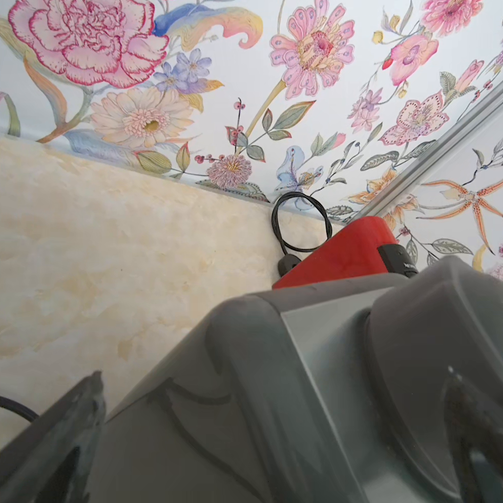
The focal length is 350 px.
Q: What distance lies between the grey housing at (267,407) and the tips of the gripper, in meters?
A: 0.008
